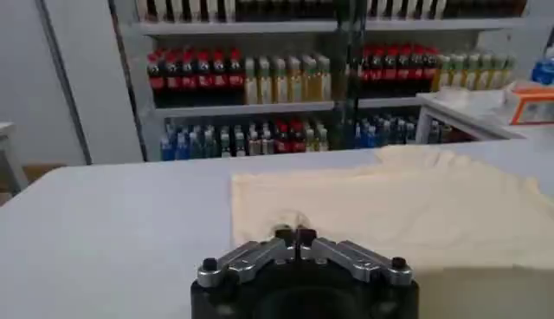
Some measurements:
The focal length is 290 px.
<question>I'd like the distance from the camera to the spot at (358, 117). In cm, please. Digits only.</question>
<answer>165.5</answer>
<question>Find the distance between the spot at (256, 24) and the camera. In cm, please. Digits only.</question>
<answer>124.7</answer>
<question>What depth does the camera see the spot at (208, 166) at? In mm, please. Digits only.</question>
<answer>626</answer>
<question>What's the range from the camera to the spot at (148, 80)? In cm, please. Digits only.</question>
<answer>130.6</answer>
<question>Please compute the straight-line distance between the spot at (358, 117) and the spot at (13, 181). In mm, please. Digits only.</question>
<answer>1568</answer>
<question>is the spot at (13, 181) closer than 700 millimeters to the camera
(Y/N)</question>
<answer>N.</answer>
